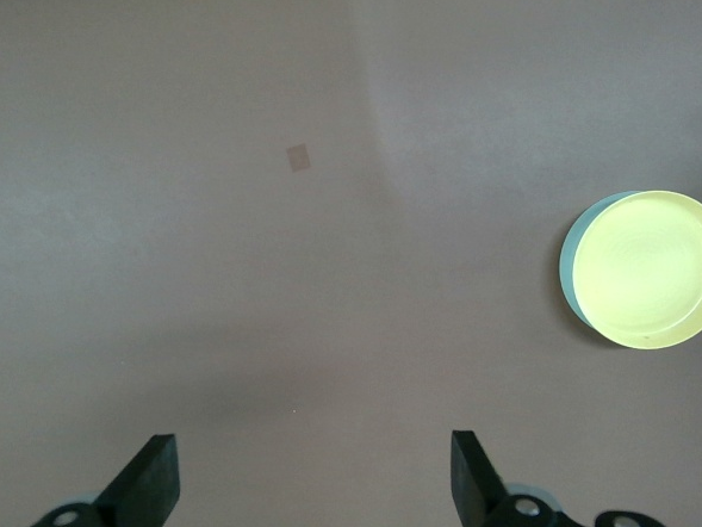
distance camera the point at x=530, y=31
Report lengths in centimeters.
54.5
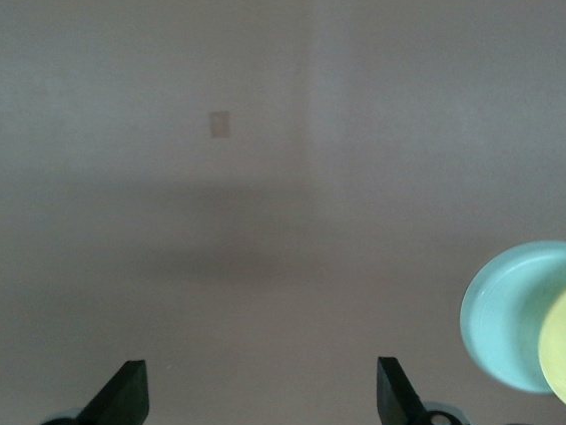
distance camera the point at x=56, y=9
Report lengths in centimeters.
44.8
